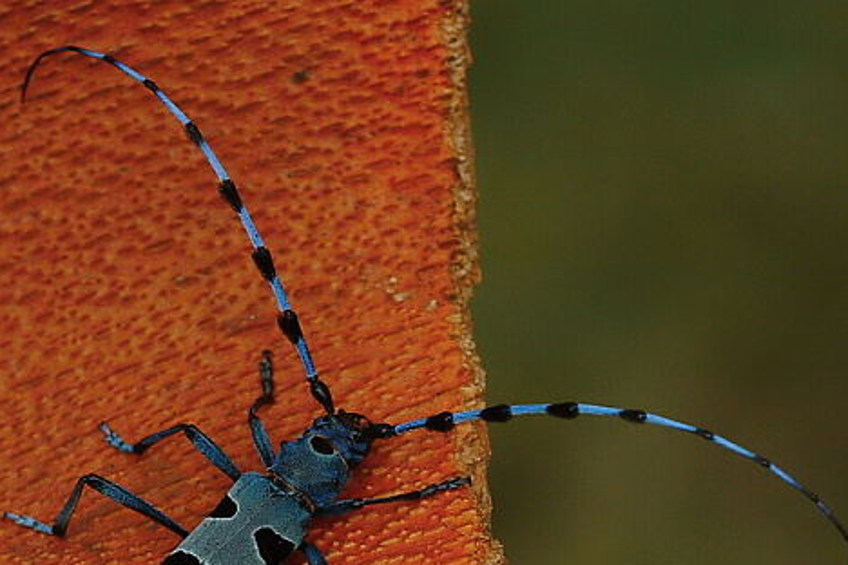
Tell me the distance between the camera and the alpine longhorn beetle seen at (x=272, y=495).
15.5 cm.
